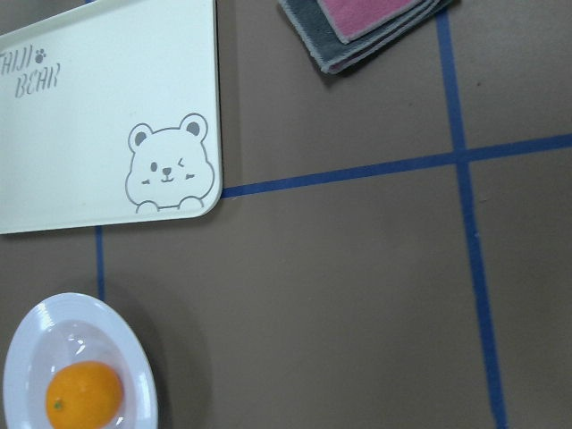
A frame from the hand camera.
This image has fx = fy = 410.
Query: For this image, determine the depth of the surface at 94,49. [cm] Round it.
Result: Relative to the camera, the surface at 94,49 sits at a depth of 50 cm.
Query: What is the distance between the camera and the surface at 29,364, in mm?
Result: The range from the camera to the surface at 29,364 is 466 mm.
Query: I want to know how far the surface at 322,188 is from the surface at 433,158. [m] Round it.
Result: The surface at 322,188 and the surface at 433,158 sit about 0.10 m from each other.
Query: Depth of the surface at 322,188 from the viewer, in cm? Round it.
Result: The distance from the camera to the surface at 322,188 is 37 cm.
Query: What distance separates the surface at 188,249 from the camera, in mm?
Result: The surface at 188,249 sits 426 mm from the camera.
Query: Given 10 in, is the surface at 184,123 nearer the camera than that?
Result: no
